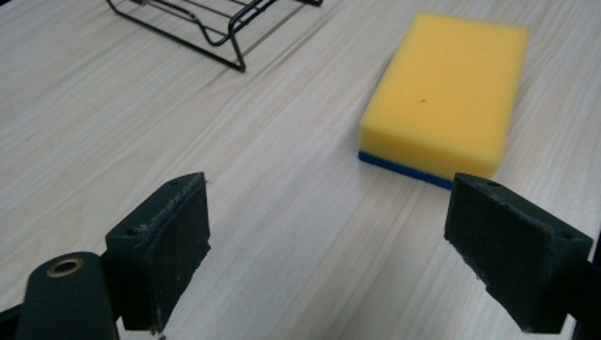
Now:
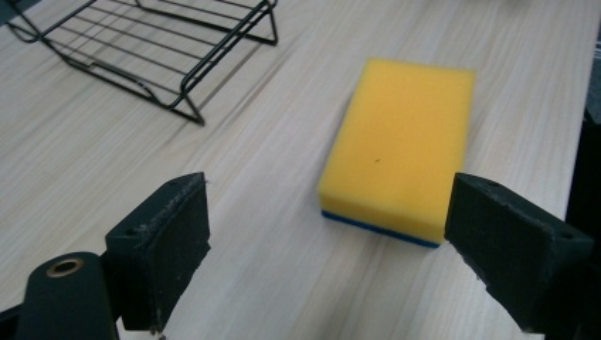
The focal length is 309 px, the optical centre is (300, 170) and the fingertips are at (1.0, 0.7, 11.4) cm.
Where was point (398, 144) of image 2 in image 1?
[445, 89]
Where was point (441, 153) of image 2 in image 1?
[489, 101]
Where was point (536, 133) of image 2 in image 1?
[587, 100]
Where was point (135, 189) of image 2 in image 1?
[173, 124]
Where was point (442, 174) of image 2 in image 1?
[490, 119]
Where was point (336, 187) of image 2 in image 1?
[380, 122]
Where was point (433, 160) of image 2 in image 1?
[480, 106]
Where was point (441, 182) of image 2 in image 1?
[488, 125]
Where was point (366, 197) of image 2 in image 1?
[409, 133]
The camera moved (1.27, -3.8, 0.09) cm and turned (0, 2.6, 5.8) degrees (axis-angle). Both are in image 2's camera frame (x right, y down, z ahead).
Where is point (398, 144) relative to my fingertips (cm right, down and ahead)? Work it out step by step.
Match in image 1: (445, 89)
Lens distortion: small
Corrected for the turn = (445, 89) rotated by (0, -2.6, -5.8) degrees = (420, 77)
Parallax in y = 77 − 144 = -67 px
Pixels from centre = 77 − 170 = -93 px
Depth = (focal length × move down − pixels from centre × move ahead) / parallax = (309 × (-3.8) − (-93) × 0.09) / (-67) = (-1174.2 − (-8.37)) / (-67) = -1165.83 / (-67) = 17.4 cm
Right of the camera = (x − centre x) × depth / focal length = (398 − 300) × 17.4 / 309 = 5.5 cm
Down from the camera = (y − centre y) × depth / focal length = (144 − 170) × 17.4 / 309 = -1.5 cm
From the fingertips = (right, down, depth) − fingertips = (5.5, -1.5, 17.4) − (1.0, 0.7, 11.4) = (4.5, -2.2, 6.0) cm
Between the fingers? no
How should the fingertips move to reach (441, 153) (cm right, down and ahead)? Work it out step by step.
Match in image 1: (489, 101)
Lens distortion: small
Corrected for the turn = (489, 101) rotated by (0, -2.6, -5.8) degrees = (463, 85)
Parallax in y = 85 − 153 = -68 px
Pixels from centre = 85 − 170 = -85 px
Depth = (focal length × move down − pixels from centre × move ahead) / parallax = (309 × (-3.8) − (-85) × 0.09) / (-68) = (-1174.2 − (-7.65)) / (-68) = -1166.55 / (-68) = 17.2 cm
Right of the camera = (x − centre x) × depth / focal length = (441 − 300) × 17.2 / 309 = 7.8 cm
Down from the camera = (y − centre y) × depth / focal length = (153 − 170) × 17.2 / 309 = -0.9 cm
From the fingertips = (right, down, depth) − fingertips = (7.8, -0.9, 17.2) − (1.0, 0.7, 11.4) = (6.8, -1.6, 5.8) cm
Between the fingers? no
